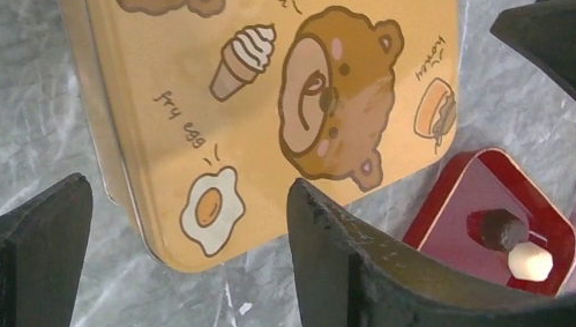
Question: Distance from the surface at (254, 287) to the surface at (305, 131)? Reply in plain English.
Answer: Straight-line distance, the surface at (305, 131) to the surface at (254, 287): 12.4 cm.

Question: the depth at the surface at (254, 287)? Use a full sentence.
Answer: The depth of the surface at (254, 287) is 30.8 cm.

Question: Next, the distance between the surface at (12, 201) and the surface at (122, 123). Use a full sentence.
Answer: The real-world distance between the surface at (12, 201) and the surface at (122, 123) is approximately 8.9 cm.

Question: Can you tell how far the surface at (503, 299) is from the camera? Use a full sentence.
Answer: In camera coordinates, the surface at (503, 299) has a depth of 6.6 cm.

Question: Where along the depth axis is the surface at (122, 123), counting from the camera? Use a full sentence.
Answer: In this image, the depth of the surface at (122, 123) is roughly 17.6 cm.

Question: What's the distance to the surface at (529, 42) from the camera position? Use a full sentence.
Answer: From the viewpoint of this photo, the surface at (529, 42) is 23.5 cm away.

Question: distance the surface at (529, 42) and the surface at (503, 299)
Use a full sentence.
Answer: The distance separating the surface at (529, 42) and the surface at (503, 299) is roughly 19.9 cm.

